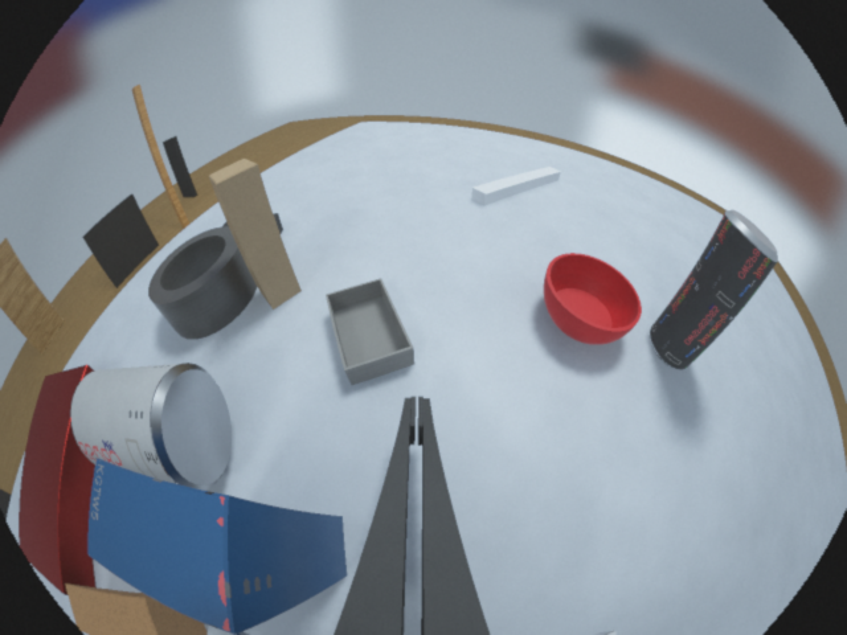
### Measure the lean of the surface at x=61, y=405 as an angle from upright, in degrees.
90

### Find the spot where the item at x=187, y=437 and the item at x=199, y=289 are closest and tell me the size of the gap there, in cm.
6.0

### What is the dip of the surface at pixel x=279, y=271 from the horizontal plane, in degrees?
90

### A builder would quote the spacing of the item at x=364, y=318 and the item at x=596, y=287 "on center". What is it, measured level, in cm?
17.3

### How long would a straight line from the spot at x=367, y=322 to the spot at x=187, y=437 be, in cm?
14.7

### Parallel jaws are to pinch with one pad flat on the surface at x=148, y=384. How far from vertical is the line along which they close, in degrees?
13

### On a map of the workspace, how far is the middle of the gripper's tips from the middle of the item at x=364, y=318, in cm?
7.7

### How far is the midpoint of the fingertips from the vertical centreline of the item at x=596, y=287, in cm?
16.0

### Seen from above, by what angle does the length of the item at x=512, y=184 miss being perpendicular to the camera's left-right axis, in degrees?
52

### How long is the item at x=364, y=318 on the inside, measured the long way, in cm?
6.6

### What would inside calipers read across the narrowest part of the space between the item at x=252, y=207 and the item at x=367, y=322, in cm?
4.1

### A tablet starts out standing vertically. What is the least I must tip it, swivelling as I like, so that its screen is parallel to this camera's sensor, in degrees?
50

